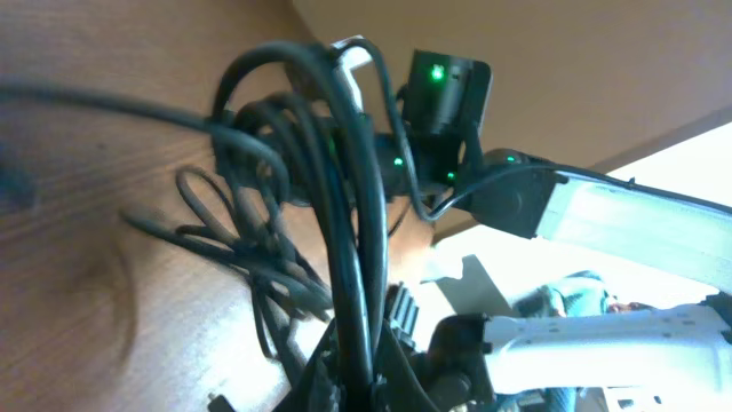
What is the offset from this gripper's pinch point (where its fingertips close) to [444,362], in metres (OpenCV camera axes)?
(0.081, 0.128, 0.291)

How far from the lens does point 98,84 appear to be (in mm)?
355

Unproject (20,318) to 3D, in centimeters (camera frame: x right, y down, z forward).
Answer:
(-22.2, 7.1, 23.5)

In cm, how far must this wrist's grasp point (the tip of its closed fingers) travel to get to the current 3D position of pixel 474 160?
24.4

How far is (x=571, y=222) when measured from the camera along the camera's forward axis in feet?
0.996

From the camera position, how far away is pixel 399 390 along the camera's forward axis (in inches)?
2.38

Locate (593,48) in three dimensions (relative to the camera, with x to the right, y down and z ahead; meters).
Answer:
(0.437, -0.307, 0.712)

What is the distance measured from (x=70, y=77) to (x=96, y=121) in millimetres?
47

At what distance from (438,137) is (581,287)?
2.550 m

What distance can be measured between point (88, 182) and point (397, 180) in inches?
10.14

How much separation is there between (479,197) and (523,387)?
212mm

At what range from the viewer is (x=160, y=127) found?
1.284 feet

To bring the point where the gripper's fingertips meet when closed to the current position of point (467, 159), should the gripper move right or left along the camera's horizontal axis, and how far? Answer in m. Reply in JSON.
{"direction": "right", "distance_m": 0.085}

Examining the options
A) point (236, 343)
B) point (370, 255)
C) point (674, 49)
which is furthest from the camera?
point (674, 49)

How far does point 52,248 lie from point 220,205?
16.1 cm

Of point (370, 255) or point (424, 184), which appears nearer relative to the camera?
point (370, 255)

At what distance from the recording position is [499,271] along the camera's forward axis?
2.671m

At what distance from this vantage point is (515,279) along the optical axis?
8.707ft

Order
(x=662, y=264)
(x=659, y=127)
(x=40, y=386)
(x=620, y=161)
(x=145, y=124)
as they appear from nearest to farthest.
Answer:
(x=40, y=386) → (x=662, y=264) → (x=145, y=124) → (x=659, y=127) → (x=620, y=161)

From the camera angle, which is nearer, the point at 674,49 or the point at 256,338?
the point at 256,338

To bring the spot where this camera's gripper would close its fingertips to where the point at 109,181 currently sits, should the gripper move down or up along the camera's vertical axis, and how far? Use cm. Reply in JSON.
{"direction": "up", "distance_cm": 5.6}

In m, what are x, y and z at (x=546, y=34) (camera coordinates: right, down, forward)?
(0.353, -0.340, 0.727)

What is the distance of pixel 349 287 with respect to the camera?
76 millimetres

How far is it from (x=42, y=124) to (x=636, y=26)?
891mm

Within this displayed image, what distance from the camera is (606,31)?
2.281 feet

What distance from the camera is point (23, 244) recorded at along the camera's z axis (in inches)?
9.97

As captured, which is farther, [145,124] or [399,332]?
[399,332]
